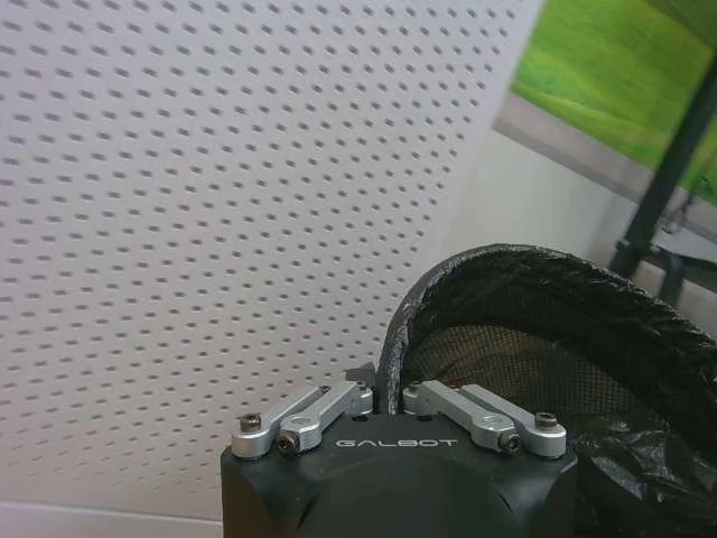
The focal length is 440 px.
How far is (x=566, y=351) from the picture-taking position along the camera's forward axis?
0.300 metres

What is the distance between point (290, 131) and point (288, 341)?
0.701 ft

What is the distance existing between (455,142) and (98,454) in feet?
1.643

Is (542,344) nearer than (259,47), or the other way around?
(542,344)

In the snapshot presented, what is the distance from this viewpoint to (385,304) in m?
0.489

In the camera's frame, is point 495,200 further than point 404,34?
Yes

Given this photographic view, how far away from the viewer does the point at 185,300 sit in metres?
0.438

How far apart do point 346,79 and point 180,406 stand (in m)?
0.376

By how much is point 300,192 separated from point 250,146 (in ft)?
0.209

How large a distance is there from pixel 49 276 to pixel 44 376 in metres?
0.104

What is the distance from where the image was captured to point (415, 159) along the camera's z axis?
452mm

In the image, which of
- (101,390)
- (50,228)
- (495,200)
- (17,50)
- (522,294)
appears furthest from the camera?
(495,200)

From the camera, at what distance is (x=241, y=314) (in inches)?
17.86

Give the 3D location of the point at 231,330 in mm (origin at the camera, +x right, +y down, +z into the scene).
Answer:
(-132, 55, 455)

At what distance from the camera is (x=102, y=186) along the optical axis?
0.387 meters

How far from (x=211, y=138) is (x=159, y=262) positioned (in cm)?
12.8

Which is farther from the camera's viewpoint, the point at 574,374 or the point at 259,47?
the point at 259,47

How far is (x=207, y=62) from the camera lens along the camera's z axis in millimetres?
377

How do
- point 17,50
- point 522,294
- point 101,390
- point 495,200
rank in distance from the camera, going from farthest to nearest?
point 495,200
point 101,390
point 17,50
point 522,294

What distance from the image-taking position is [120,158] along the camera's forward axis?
383mm

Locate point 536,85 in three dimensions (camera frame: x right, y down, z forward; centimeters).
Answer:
(27.0, -29.3, 67.3)

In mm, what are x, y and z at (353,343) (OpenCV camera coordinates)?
(-7, 75, 493)

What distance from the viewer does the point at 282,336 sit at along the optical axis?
469mm
